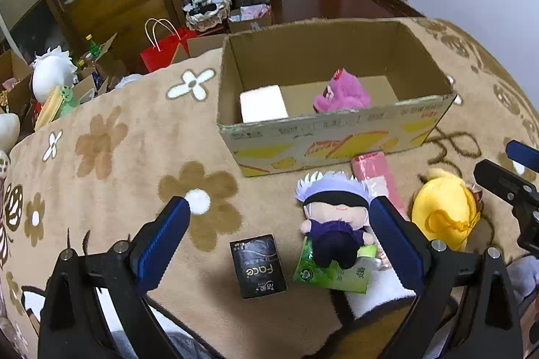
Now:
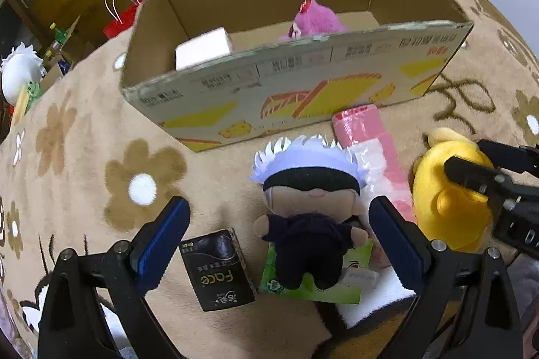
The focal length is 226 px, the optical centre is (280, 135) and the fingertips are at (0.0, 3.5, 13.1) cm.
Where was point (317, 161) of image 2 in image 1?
[342, 187]
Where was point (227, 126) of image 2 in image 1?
[279, 159]
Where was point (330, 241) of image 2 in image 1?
[350, 238]
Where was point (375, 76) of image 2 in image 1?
[384, 132]
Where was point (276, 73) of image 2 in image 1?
[324, 128]
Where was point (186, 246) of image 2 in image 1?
[238, 245]
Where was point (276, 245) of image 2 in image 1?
[312, 241]
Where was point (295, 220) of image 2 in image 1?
[327, 224]
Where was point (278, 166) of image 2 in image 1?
[315, 190]
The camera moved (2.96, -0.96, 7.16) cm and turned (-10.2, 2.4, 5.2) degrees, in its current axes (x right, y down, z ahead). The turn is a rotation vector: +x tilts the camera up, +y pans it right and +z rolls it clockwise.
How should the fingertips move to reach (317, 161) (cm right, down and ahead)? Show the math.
Match in image 1: (342, 187)
Lens distortion: too large to triangulate
Depth ≈ 14.1 cm
Right of the camera = (x − centre x) × depth ÷ focal length = (317 − 280) × 14.1 ÷ 226 = 2.3 cm
Down from the camera = (y − centre y) × depth ÷ focal length = (161 − 135) × 14.1 ÷ 226 = 1.6 cm
From the fingertips = (right, down, depth) − fingertips = (2.3, 1.6, 14.1) − (0.0, 3.5, 13.1) = (2.3, -1.9, 1.0) cm
Between the fingers? maybe
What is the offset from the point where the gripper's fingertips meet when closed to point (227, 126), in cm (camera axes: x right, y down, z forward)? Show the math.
Match in image 1: (279, 159)
Lens distortion: small
Without the rotation = (279, 159) rotated by (10.2, -2.4, -5.2) degrees = (270, 119)
Shift in x = 270 − 227 = 43 px
Pixels from centre = 270 − 280 = -10 px
Depth = (focal length × move right − pixels from centre × move ahead) ÷ shift = (226 × 2.96 − (-10) × 7.16) ÷ 43 = (668.96 − (-71.6)) ÷ 43 = 740.56 ÷ 43 = 17.2 cm
Right of the camera = (x − centre x) × depth ÷ focal length = (227 − 280) × 17.2 ÷ 226 = -4.0 cm
Down from the camera = (y − centre y) × depth ÷ focal length = (126 − 135) × 17.2 ÷ 226 = -0.7 cm
From the fingertips = (right, down, depth) − fingertips = (-4.0, -0.7, 17.2) − (0.0, 3.5, 13.1) = (-4.0, -4.2, 4.1) cm
Between the fingers? no
